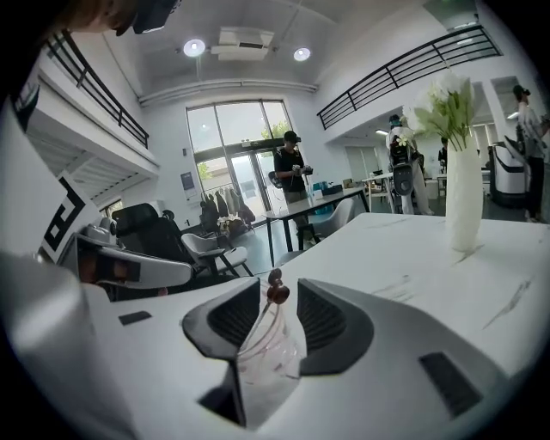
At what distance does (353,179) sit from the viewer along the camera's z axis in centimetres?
481.6

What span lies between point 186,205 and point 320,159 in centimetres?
436.7

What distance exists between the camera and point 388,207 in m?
2.285

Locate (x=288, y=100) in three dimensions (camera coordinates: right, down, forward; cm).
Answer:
(34.1, -414.6, 367.7)

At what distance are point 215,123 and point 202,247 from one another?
3.946 metres

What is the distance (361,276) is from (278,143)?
456.2 cm

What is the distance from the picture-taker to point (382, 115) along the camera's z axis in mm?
2260

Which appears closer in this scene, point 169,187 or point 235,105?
point 169,187

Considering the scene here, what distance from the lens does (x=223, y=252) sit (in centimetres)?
83.8

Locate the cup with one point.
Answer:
(271,357)

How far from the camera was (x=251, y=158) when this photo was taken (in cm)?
379.4

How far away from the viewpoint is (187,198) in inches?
114.43

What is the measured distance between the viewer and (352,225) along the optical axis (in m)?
0.371

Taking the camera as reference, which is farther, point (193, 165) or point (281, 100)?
point (281, 100)

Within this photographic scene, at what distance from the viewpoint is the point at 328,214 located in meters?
3.201

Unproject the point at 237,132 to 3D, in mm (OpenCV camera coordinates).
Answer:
(-1279, -2655, 3528)

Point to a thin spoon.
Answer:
[277, 294]

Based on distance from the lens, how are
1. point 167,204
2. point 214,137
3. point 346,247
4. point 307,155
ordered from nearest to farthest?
point 346,247, point 167,204, point 214,137, point 307,155

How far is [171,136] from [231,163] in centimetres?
190.5
